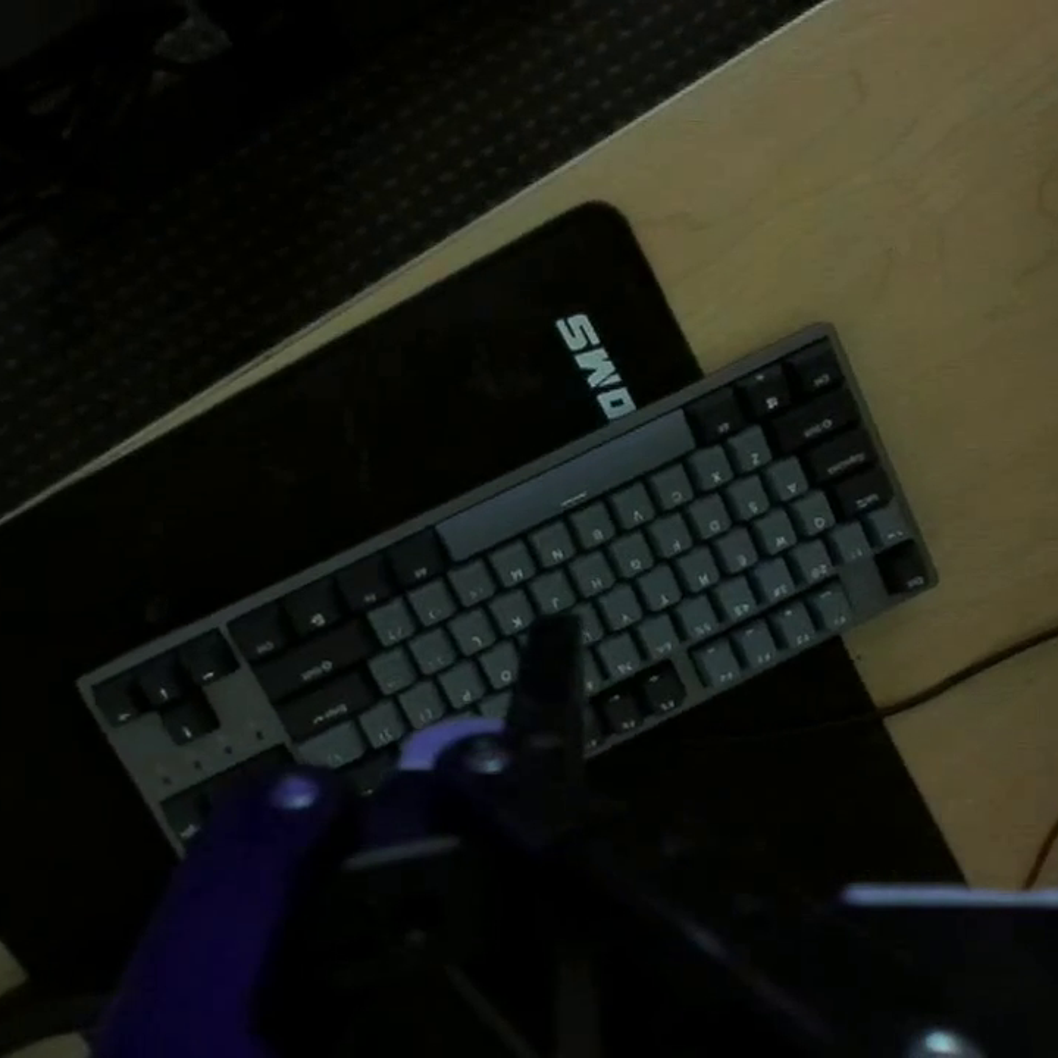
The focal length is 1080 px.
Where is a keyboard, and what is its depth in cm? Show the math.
Position in the image: (706, 531)
Edges: (149, 805), (883, 455)
Span in pixels = √((883 − 149)² + (805 − 455)²) = 813 px
Physical span ≈ 35.1 cm
Distance from the camera = focal length × physical span ÷ span in pixels = 1080 × 35.1 ÷ 813 = 46.6 cm
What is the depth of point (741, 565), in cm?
47.6
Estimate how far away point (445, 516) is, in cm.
45.8
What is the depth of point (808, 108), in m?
0.473
